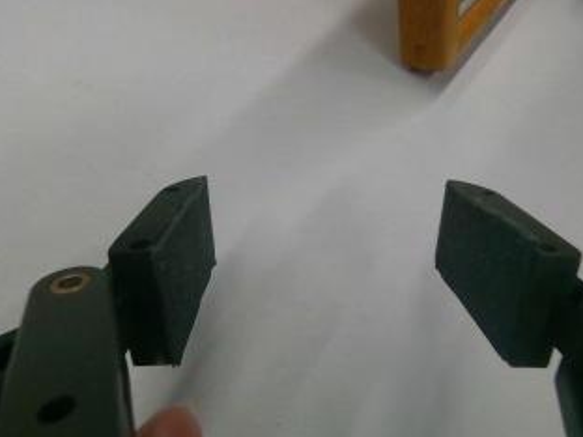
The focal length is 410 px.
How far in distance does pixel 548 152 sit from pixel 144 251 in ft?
0.557

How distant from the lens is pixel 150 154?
0.142 metres

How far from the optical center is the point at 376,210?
0.144 m

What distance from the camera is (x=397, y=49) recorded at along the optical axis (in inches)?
7.25

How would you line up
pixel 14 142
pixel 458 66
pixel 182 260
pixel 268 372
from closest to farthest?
pixel 182 260 → pixel 268 372 → pixel 14 142 → pixel 458 66

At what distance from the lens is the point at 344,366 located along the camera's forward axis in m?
0.117

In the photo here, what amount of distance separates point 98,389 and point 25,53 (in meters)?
0.153

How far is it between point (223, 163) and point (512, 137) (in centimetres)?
12.2

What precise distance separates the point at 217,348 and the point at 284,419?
27mm

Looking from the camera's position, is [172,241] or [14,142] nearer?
[172,241]

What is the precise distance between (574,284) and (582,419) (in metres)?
0.023

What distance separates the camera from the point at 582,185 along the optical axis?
0.163 m

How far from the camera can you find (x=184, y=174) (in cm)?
14.0

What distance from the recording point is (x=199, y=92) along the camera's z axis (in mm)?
157

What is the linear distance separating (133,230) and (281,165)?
7.7 cm

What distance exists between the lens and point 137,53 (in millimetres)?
162

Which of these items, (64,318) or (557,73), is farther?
(557,73)

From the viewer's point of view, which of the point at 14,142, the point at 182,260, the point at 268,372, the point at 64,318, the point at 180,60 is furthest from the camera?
the point at 180,60

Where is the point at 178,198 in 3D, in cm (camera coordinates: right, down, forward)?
(-2.5, -0.4, 9.0)

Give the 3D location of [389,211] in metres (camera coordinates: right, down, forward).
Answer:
(0.035, -0.002, 0.144)

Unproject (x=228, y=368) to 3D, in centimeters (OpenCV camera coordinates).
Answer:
(-1.7, 4.2, 11.3)

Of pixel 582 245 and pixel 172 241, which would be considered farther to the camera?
pixel 582 245

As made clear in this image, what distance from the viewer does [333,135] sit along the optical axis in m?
0.156
